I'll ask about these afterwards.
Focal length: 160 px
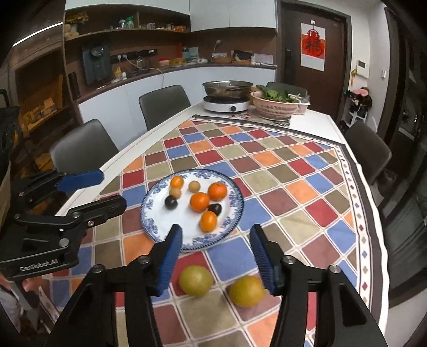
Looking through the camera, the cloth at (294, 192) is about 0.361m away.
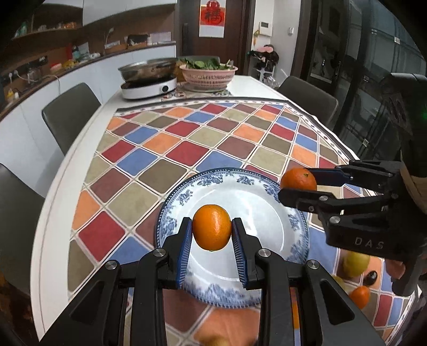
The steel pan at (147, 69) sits 0.468m from the camera.
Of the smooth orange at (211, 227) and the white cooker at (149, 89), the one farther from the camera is the white cooker.
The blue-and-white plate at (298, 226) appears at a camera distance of 0.214m.
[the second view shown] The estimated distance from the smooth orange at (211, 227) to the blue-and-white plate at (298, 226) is 0.170m.
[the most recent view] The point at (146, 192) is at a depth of 0.260m.
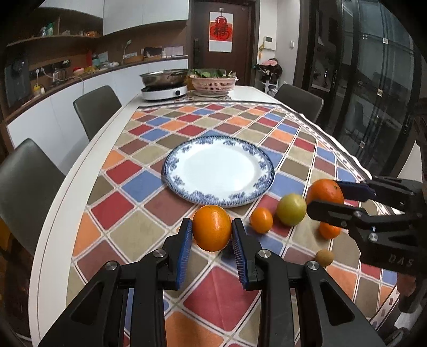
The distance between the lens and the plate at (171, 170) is 0.305m.
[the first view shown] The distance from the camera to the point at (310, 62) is 1.444m.
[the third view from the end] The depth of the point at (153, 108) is 0.839m.
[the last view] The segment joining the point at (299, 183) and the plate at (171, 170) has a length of 0.260m.
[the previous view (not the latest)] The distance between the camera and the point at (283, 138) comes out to 0.396m.
